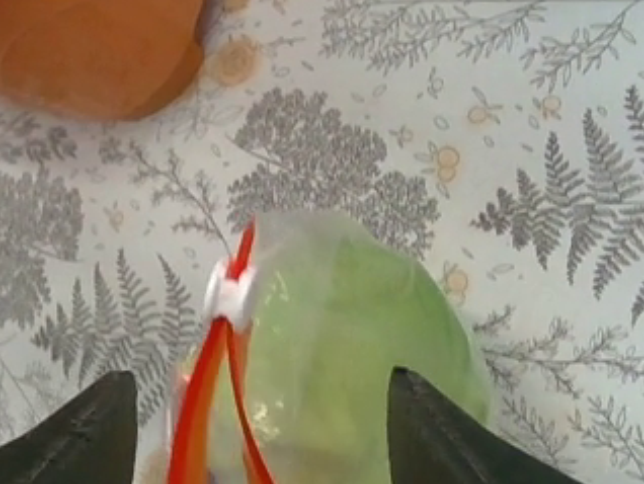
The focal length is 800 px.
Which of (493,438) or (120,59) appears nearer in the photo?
(493,438)

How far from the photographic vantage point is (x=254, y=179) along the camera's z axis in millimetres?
435

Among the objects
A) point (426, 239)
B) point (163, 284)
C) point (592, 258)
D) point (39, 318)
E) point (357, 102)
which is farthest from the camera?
point (39, 318)

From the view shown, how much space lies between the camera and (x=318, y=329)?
22.3cm

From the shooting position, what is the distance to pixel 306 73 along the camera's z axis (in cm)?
43.1

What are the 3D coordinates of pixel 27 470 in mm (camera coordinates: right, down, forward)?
(-35, 27, 92)

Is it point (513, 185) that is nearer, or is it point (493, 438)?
point (493, 438)

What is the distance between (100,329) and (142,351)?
0.04 m

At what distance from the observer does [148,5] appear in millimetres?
399

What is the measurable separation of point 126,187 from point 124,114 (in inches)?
1.81

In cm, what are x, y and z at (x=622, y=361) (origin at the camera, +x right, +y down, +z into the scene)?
(12.5, 5.0, 33.9)

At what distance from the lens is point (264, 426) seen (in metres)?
0.20

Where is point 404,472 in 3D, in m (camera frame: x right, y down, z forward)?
(0.013, 0.037, 0.127)

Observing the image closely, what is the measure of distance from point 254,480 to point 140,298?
0.28 meters

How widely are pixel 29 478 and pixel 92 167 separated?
42.2 cm

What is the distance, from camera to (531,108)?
14.76 inches

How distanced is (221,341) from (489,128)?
235mm

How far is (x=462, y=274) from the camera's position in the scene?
37.6 cm

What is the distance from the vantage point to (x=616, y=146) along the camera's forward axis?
0.35 metres

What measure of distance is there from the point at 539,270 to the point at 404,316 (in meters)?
0.14

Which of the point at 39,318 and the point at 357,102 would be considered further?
the point at 39,318

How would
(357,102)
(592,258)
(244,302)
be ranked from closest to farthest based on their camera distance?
1. (244,302)
2. (592,258)
3. (357,102)

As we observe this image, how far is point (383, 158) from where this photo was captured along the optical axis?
1.323 ft
